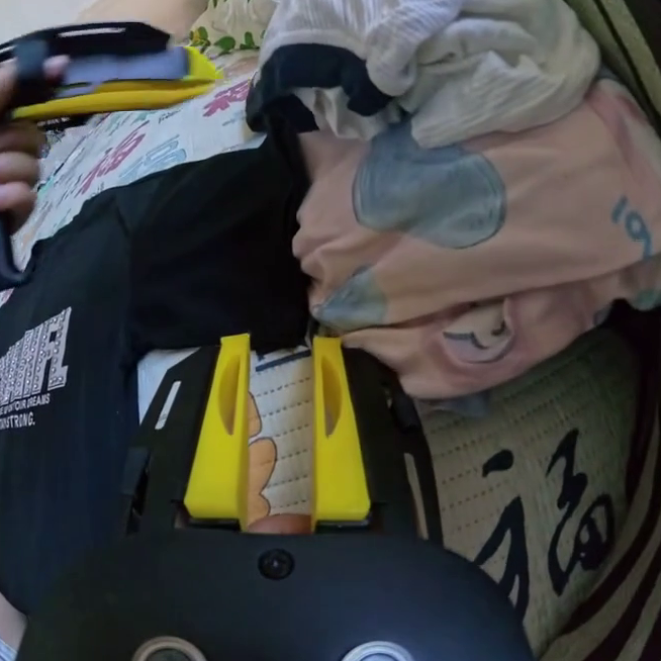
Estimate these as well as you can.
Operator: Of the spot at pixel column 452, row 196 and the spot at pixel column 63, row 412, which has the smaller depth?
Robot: The spot at pixel column 452, row 196 is the nearer one.
